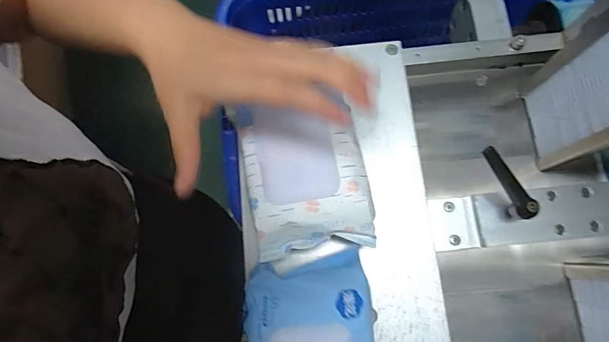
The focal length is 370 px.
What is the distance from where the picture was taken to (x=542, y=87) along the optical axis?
1.267 feet

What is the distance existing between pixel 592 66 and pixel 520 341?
26.7 cm

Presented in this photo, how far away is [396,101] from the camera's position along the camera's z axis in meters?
0.378

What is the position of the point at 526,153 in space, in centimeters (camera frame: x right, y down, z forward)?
(24.7, -2.0, 40.9)

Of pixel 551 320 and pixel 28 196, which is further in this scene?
pixel 551 320

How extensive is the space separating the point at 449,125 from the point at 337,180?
7.65 inches

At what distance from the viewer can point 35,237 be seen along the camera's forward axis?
0.206 metres

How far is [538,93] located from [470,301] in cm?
23.1

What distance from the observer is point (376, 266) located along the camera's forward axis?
355mm

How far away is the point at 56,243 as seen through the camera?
0.216m

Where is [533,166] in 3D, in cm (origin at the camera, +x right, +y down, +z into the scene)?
(25.2, -0.5, 40.6)

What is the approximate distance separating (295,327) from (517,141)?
0.318 m

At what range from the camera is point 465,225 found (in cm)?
35.9

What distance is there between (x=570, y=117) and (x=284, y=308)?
316mm

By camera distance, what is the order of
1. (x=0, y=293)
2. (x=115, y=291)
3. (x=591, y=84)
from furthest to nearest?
(x=591, y=84) → (x=115, y=291) → (x=0, y=293)

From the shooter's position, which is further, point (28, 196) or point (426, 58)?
point (426, 58)

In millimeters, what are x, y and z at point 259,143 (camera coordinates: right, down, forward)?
(-37, -23, 307)

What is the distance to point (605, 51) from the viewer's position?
30.2 centimetres

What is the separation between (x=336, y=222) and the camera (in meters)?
0.296

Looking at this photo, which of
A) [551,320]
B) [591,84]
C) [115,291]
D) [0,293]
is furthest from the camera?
[551,320]

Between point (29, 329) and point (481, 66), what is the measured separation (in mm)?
460

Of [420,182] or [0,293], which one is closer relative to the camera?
[0,293]

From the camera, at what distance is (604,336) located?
0.338 metres
